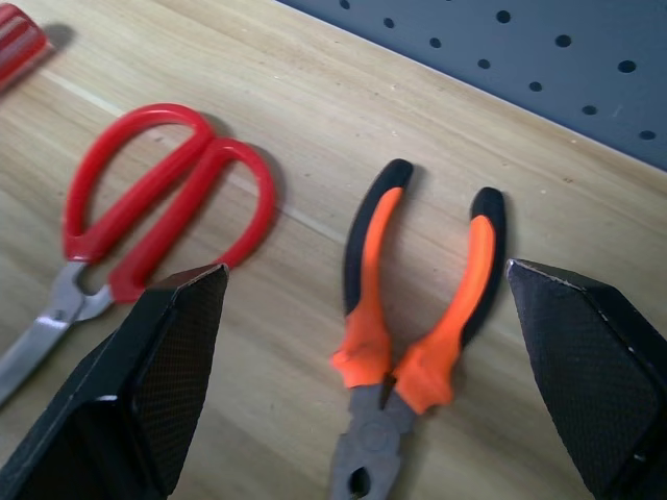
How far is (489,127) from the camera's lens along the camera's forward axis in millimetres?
188

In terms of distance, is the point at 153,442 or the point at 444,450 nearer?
the point at 153,442

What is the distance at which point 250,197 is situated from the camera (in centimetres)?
18.0

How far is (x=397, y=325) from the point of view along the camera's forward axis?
16.3 cm

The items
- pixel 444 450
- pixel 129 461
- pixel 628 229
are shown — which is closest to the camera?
pixel 129 461

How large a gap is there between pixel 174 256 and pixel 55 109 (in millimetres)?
104

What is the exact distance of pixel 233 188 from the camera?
7.17 inches

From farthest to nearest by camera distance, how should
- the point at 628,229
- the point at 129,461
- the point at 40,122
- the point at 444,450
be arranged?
the point at 40,122
the point at 628,229
the point at 444,450
the point at 129,461

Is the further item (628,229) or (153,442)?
(628,229)

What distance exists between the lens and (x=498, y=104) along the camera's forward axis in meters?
0.19

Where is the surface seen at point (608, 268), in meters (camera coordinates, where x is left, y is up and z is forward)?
(-0.115, -0.008, 0.167)

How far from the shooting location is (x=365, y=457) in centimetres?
13.7

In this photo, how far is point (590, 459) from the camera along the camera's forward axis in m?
0.07

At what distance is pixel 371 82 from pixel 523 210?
9.2 centimetres

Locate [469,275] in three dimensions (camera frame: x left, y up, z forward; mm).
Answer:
(-54, -11, 159)

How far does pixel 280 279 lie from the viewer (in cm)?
17.0

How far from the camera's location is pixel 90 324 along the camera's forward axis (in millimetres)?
164

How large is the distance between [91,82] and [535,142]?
0.22 m

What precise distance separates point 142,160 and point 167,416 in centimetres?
15.1

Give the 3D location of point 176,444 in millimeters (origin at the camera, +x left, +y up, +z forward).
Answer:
(26, -34, 70)

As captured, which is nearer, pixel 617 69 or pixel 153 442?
pixel 153 442

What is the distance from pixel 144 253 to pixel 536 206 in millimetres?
166

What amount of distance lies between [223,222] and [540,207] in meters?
0.14
